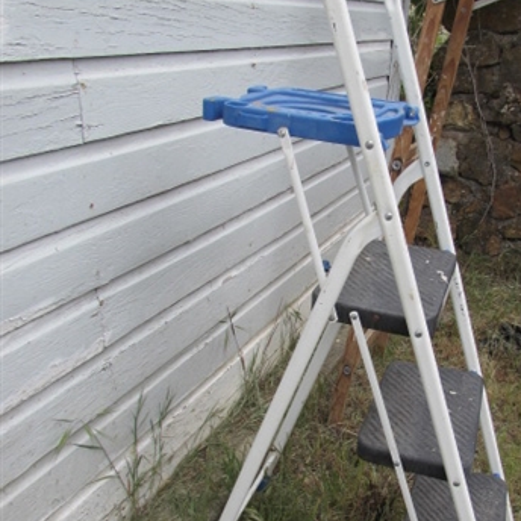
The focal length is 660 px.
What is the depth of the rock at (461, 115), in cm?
363.7
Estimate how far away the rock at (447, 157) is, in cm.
374.0
